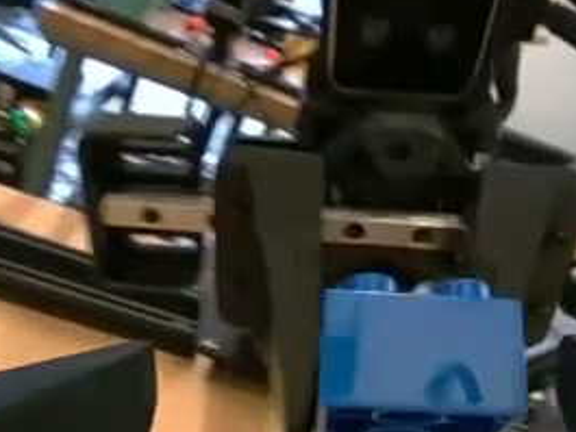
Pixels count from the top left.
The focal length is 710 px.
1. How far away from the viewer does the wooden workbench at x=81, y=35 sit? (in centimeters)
162cm.
